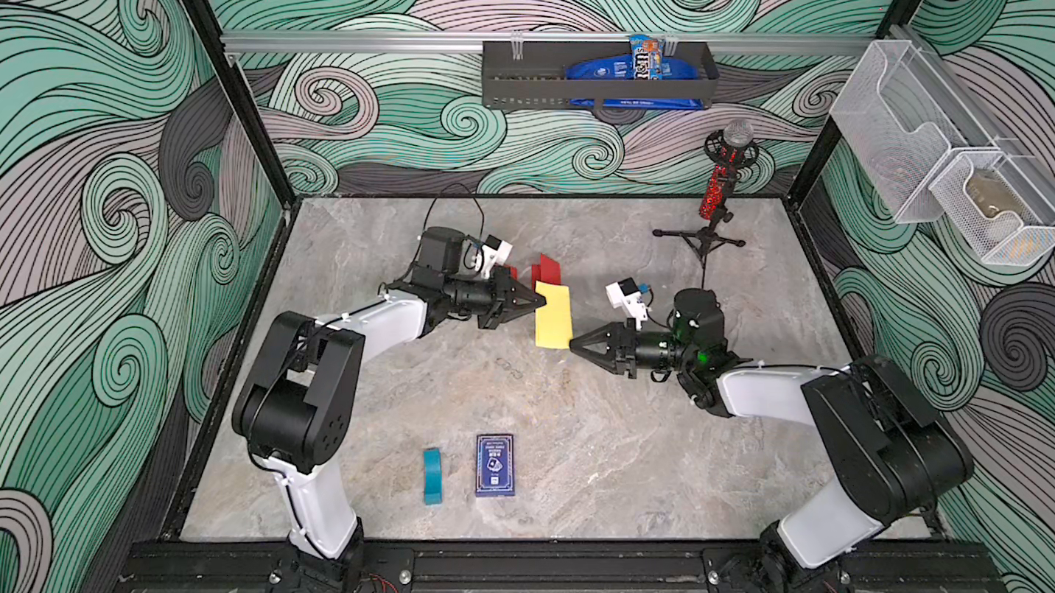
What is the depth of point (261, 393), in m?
0.509
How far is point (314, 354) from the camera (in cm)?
54.5
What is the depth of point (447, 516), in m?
0.807
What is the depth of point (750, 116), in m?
1.122
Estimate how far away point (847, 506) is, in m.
0.524
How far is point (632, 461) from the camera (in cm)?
85.7
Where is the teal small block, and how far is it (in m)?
(432, 458), 0.840 m
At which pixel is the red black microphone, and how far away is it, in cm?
(733, 147), 96.9 cm
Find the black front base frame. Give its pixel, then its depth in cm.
(216, 570), 76.7 cm
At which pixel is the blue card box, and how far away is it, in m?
(494, 454), 0.846 m
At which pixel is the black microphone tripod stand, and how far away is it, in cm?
(703, 241), 107.7 cm
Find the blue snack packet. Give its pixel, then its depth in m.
(646, 59), 0.917 m
